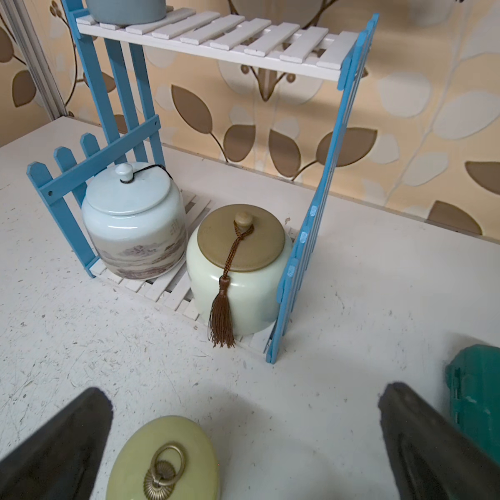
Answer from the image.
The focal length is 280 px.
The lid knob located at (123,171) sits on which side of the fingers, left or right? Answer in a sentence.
The lateral correction needed for the lid knob located at (123,171) is to the left.
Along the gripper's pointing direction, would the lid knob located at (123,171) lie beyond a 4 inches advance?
yep
